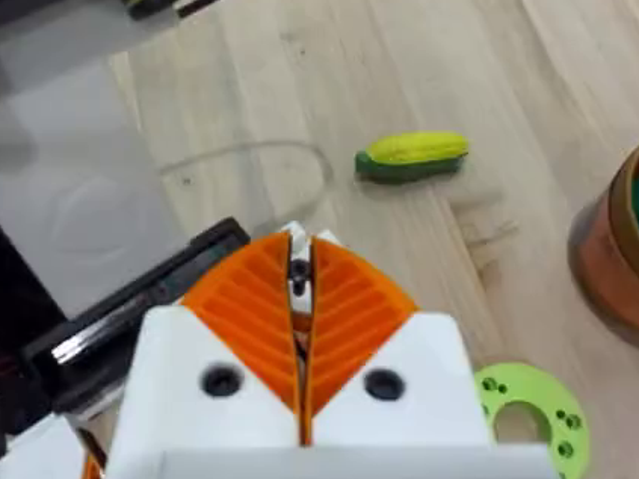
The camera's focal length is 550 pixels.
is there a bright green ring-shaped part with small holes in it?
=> yes, there's one at the lower right.
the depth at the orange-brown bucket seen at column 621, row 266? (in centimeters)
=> 33.4 cm
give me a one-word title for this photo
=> gripper
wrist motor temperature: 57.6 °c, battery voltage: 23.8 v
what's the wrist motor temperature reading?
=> 57.6 °c
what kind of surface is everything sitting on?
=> a light wooden tabletop
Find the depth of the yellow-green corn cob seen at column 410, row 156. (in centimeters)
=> 38.9 cm
